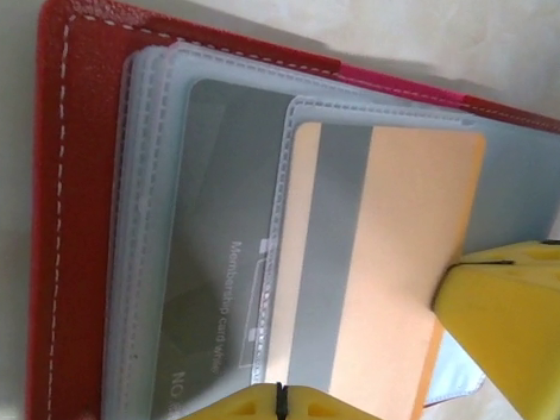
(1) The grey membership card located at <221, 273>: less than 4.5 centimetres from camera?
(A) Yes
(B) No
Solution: B
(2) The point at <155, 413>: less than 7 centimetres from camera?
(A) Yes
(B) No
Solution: B
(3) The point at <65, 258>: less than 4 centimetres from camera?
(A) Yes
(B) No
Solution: B
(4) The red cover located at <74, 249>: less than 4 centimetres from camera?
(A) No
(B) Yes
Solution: A
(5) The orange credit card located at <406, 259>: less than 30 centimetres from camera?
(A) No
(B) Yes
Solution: B
